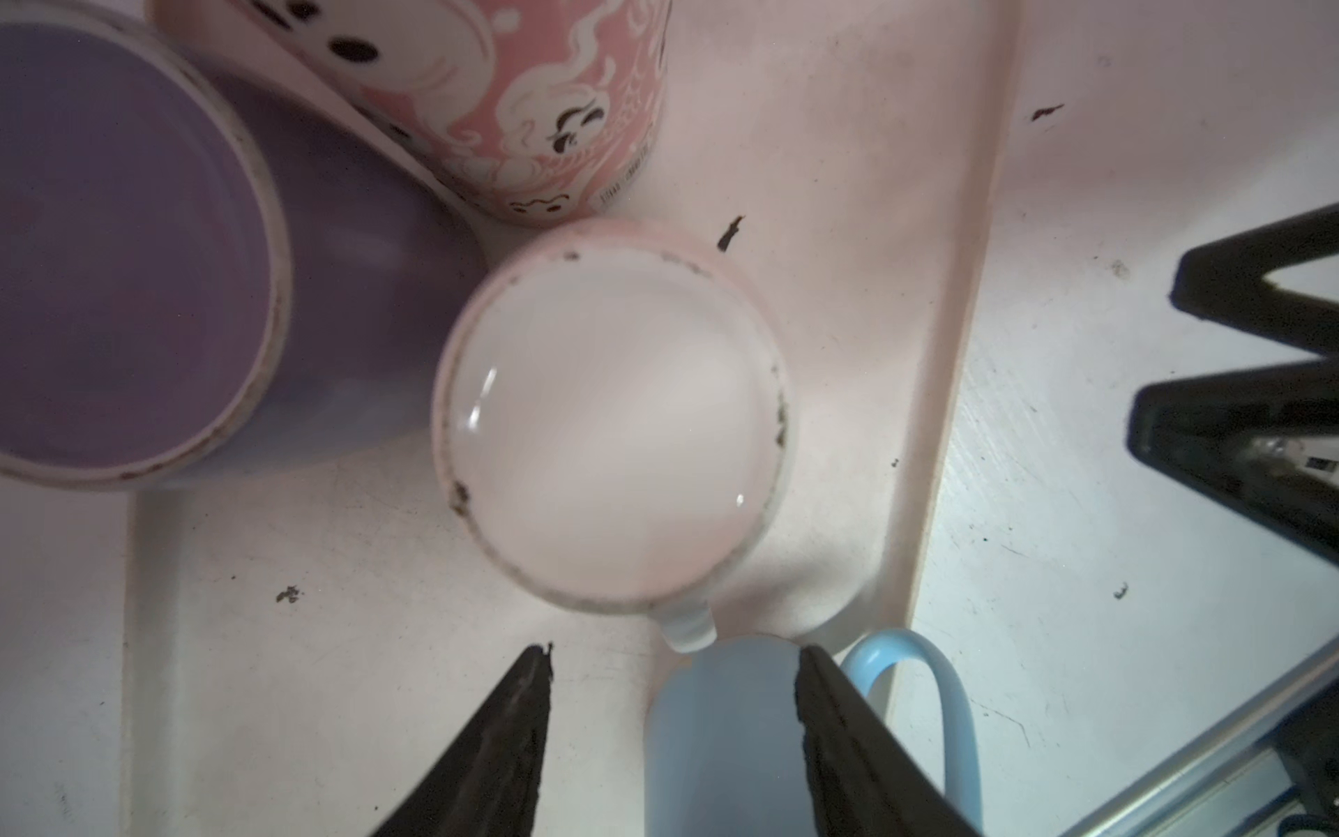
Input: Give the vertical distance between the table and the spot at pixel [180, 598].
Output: 0.0 in
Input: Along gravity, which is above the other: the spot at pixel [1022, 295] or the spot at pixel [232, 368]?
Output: the spot at pixel [232, 368]
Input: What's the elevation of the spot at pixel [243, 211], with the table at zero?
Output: 3.4 in
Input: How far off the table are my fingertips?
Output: 3.3 in
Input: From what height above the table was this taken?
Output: 6.8 in
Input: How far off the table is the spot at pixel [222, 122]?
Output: 3.5 in
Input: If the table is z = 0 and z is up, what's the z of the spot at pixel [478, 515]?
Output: 4.1 in
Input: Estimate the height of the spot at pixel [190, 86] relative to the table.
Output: 3.5 in
